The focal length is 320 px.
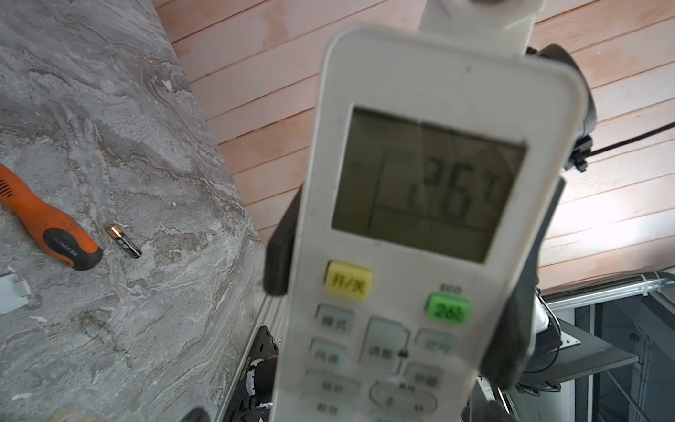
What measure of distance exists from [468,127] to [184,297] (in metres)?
0.45

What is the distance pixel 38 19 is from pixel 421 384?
18.81 inches

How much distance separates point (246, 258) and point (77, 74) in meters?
0.35

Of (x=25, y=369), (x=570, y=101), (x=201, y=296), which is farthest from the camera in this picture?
(x=201, y=296)

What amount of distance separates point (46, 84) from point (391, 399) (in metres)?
0.43

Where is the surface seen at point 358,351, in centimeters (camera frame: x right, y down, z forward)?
(0.6, 3.6, 8.6)

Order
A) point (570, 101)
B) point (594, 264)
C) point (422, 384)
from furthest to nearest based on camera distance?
point (594, 264), point (422, 384), point (570, 101)

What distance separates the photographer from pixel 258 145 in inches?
27.77

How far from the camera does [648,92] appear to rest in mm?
625

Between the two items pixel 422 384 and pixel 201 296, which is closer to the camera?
pixel 422 384

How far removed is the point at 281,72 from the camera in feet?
2.14

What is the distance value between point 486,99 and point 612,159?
0.82m

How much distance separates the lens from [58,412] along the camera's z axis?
0.839 ft

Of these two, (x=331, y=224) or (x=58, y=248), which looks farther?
(x=58, y=248)

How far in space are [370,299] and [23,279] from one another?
0.32 m

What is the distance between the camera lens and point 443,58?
66 mm

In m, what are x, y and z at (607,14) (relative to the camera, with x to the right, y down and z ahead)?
(0.480, -0.324, 0.588)

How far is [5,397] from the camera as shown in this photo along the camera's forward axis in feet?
0.75

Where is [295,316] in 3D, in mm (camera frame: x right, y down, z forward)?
(-11, 27, 86)

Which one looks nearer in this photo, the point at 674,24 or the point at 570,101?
the point at 570,101

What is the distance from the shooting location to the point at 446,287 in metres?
0.08

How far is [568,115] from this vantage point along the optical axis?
0.212 feet

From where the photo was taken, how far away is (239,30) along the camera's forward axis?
628mm
